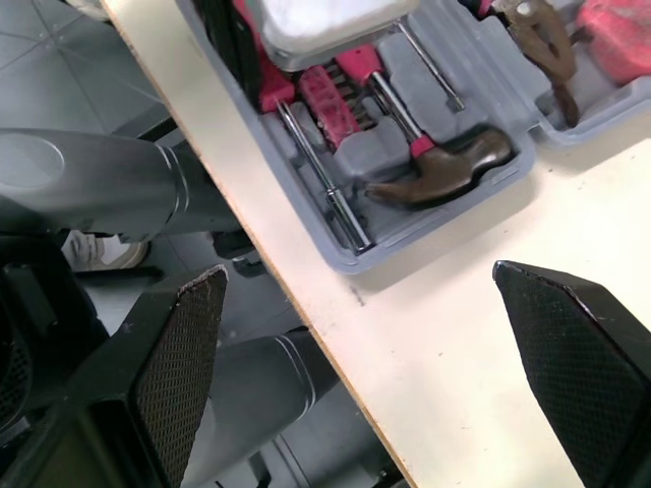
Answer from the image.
What depth would a depth sensor at the camera report for the spot at pixel (275, 472)? Round it.
Answer: 87cm.
Say the depth of the spot at pixel (478, 425). Round it.
Answer: 19cm.
Check: the spot at pixel (402, 395) nearer than 10cm to camera?
Answer: No.
i need the depth for the spot at pixel (407, 374)
Round it.
Answer: 20cm.
